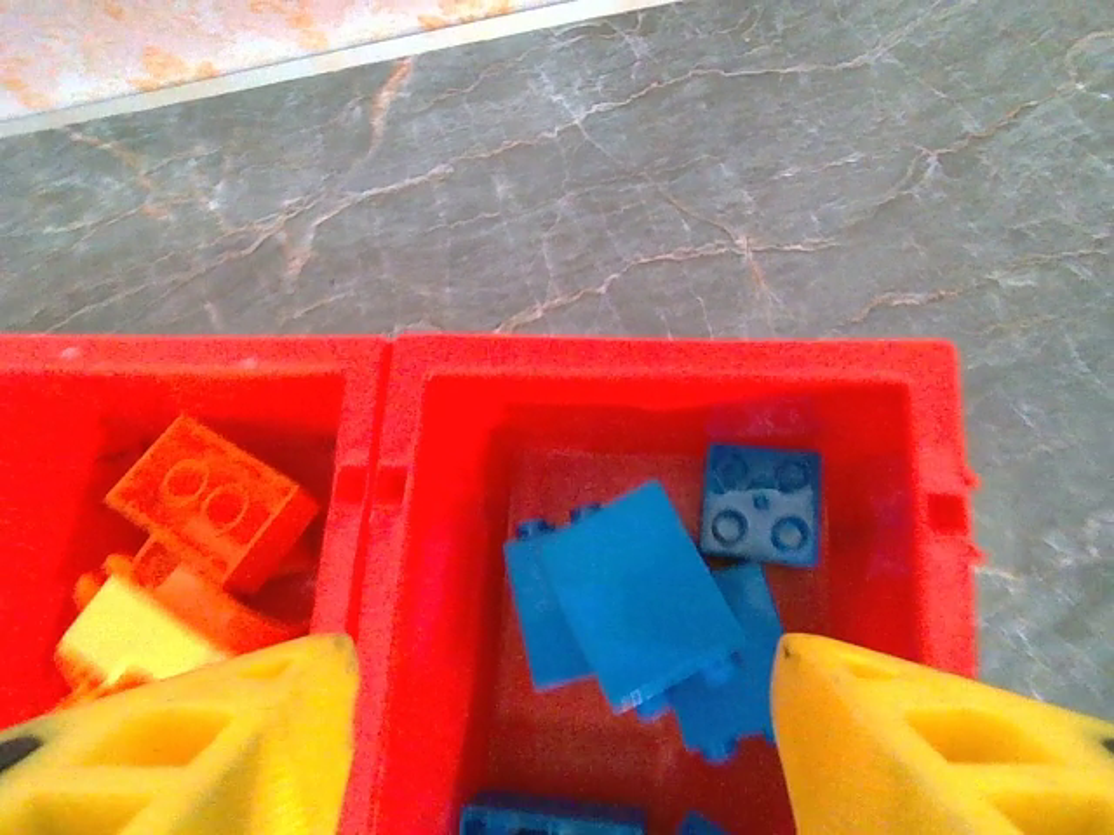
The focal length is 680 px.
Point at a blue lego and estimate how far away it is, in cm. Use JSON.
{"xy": [759, 491], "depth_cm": 18.9}
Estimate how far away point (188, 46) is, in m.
0.30
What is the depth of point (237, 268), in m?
0.27
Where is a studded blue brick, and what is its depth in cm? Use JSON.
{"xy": [493, 809], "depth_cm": 17.6}
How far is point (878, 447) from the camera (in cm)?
15.0
